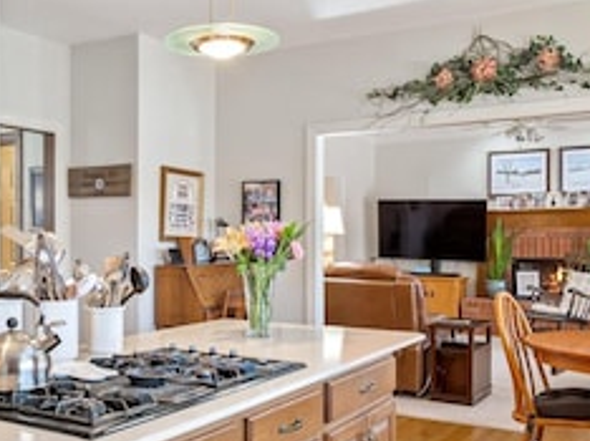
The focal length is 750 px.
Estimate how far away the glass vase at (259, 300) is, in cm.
266.2
